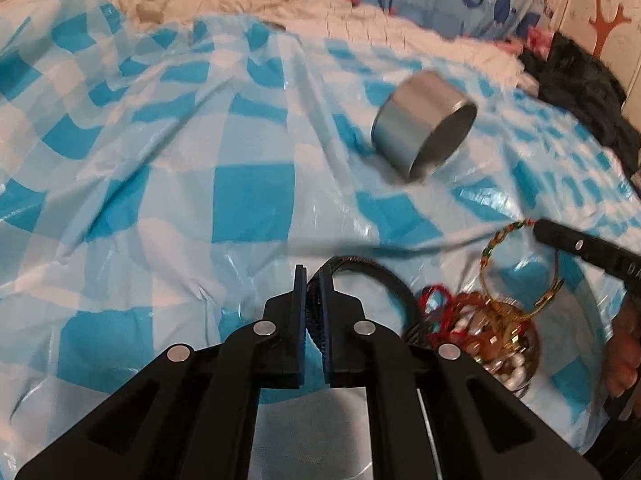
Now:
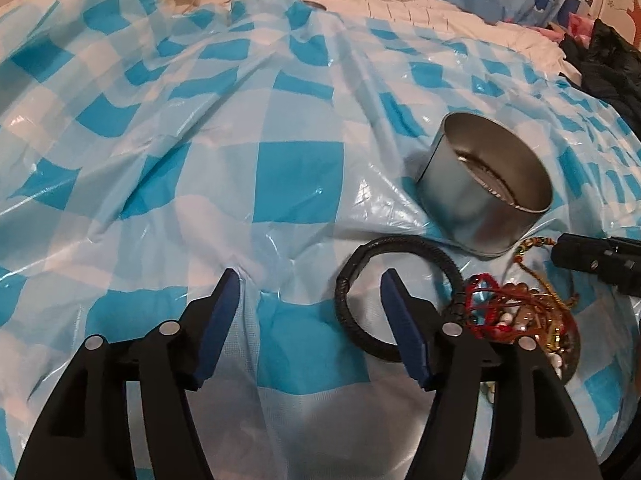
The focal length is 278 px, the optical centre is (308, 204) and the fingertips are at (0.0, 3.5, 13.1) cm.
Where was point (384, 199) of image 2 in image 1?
[335, 217]
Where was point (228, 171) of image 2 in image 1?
[187, 194]
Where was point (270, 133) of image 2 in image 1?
[225, 157]
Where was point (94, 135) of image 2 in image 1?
[60, 156]
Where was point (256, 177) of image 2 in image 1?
[214, 200]
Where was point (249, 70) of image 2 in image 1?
[207, 93]
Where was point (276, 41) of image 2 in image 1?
[234, 63]
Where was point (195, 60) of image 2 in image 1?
[156, 82]
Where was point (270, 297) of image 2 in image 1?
[231, 315]
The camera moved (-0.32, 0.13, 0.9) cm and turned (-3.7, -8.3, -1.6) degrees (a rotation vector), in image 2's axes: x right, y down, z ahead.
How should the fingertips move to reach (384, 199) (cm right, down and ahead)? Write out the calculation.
Match in image 1: (335, 217)
Lens distortion: small
With the camera's turn undone = (335, 217) rotated by (3.7, 8.3, 1.6) degrees = (376, 200)
Shift in x = 376 - 384 = -8 px, too small to triangulate
Depth by eye ≈ 16.9 cm
Right of the camera ≈ 4.8 cm
Down from the camera ≈ -0.4 cm
From the fingertips = (right, down, depth) - fingertips = (4.8, -0.4, 16.9) - (0.0, 3.5, 13.1) = (4.8, -3.9, 3.8) cm
Between the fingers? no
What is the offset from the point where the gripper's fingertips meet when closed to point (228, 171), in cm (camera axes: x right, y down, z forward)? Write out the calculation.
Match in image 1: (187, 194)
Lens distortion: small
With the camera's turn undone = (187, 194) rotated by (3.7, 8.3, 1.6) degrees = (232, 174)
Shift in x = 232 - 228 = 4 px, too small to triangulate
Depth by eye ≈ 18.0 cm
Right of the camera ≈ -5.3 cm
Down from the camera ≈ -2.3 cm
From the fingertips = (right, down, depth) - fingertips = (-5.3, -2.3, 18.0) - (0.0, 3.5, 13.1) = (-5.3, -5.8, 4.9) cm
Between the fingers? no
